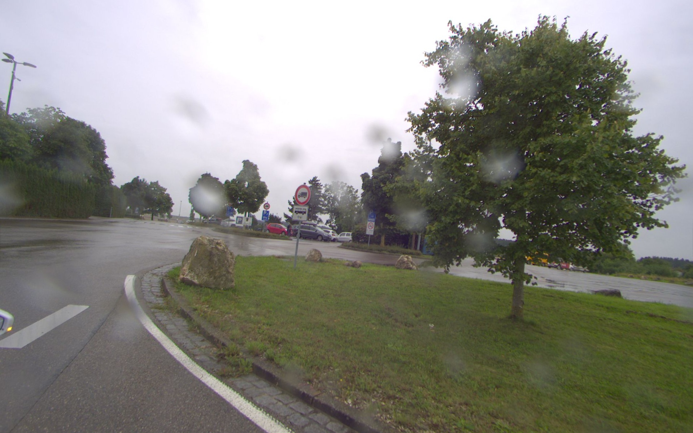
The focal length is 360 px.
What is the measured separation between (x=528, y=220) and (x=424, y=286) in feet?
15.7

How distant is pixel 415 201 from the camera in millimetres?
7074

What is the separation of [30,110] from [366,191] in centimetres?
2921

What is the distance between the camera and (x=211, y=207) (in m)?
50.4

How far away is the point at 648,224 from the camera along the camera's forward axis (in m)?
5.36

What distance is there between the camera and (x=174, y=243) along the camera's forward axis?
574 inches

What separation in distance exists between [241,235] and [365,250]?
12.2 metres

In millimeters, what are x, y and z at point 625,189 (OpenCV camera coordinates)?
(4188, -530, 5372)

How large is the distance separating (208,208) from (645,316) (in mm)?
49873

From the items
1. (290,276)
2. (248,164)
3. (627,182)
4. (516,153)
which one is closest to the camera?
(627,182)

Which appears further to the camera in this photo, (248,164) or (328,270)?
(248,164)

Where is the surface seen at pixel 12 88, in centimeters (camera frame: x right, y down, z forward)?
(-2356, -930, 2496)

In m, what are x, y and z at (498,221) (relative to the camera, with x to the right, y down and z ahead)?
(2.77, -0.09, 6.54)

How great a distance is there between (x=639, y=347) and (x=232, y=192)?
98.8 ft

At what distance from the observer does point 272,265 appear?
10657 mm

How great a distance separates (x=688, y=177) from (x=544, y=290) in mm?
4319

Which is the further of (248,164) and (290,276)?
(248,164)

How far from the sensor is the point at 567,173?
530 cm

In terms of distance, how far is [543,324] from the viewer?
6.86 metres

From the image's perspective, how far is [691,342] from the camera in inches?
276

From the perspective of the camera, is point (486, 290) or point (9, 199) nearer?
point (486, 290)

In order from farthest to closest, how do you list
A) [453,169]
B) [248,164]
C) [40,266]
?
[248,164]
[40,266]
[453,169]

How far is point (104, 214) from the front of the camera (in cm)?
3337
